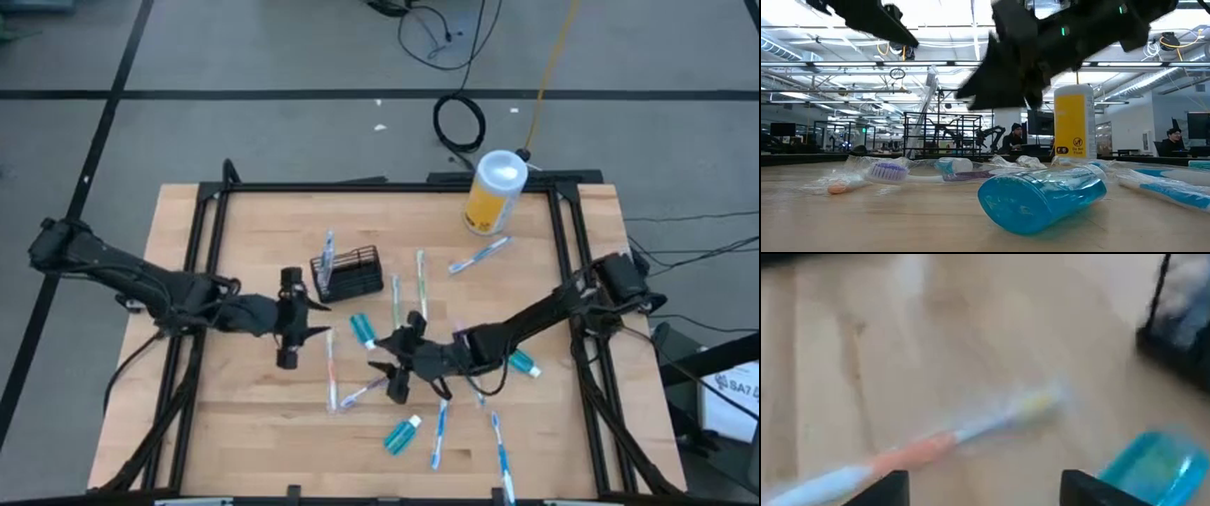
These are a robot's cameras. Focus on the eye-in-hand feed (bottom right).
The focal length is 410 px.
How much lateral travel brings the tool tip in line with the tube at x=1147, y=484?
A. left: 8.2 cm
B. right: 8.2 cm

B

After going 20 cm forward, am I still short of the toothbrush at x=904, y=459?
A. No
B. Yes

A

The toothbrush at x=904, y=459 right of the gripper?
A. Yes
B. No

B

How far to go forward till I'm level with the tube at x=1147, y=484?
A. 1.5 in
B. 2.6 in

B

